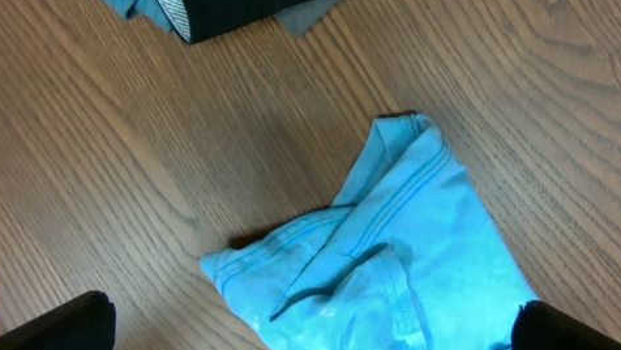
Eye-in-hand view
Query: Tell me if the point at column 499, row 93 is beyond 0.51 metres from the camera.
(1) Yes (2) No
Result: 2
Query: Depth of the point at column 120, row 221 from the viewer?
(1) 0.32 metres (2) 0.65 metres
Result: 1
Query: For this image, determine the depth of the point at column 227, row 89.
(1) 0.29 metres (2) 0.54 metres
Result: 1
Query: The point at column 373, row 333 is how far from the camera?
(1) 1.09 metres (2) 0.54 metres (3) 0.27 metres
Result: 3
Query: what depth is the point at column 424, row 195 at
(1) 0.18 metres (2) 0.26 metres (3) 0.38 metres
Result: 2
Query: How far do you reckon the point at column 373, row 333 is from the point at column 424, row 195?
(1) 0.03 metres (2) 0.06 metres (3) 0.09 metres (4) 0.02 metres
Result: 3
